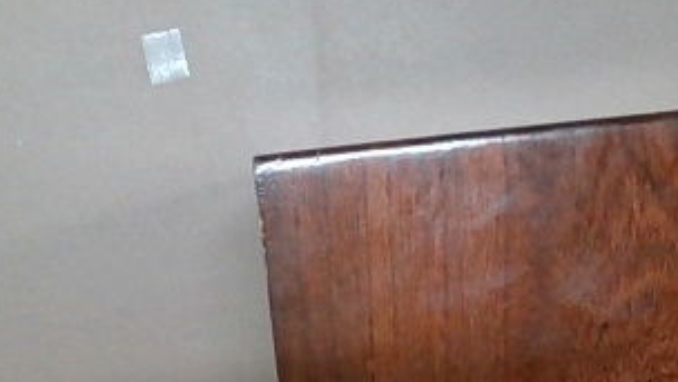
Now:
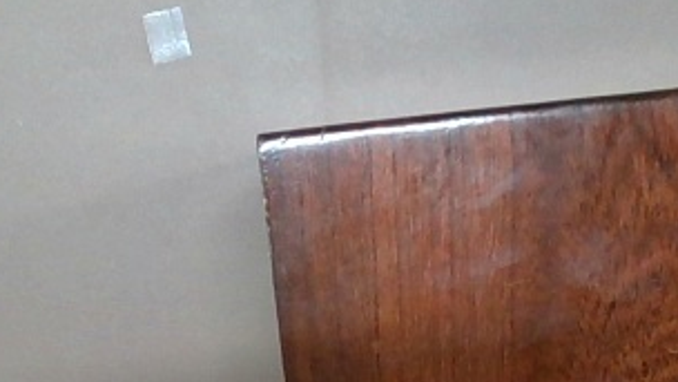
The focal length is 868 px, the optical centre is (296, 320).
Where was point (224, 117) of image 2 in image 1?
[221, 137]
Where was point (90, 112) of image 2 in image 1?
[89, 132]
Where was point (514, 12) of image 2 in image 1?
[508, 33]
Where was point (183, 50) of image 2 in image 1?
[182, 70]
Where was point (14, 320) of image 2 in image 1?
[12, 338]
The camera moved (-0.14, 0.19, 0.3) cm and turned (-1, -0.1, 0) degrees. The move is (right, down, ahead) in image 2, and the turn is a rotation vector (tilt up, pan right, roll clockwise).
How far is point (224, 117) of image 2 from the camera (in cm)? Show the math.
Same point in image 1: (221, 137)
Lens distortion: small
Corrected for the turn = (221, 137) rotated by (1, 0.1, 0) degrees = (222, 121)
Shift in y = 121 - 117 = 4 px, too small to triangulate
Estimated depth ≈ 52.8 cm
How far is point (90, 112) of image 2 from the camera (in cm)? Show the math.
Same point in image 1: (89, 132)
Lens distortion: small
Corrected for the turn = (89, 132) rotated by (1, 0.1, 0) degrees = (90, 116)
Shift in y = 116 - 112 = 4 px, too small to triangulate
Estimated depth ≈ 52.8 cm
